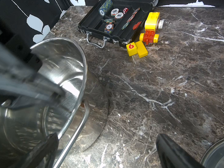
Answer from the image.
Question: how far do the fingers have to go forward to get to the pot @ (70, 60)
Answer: 8.7 inches in the pointing direction.

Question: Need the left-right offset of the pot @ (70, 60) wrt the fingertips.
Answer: My estimate is 4.1 inches left.

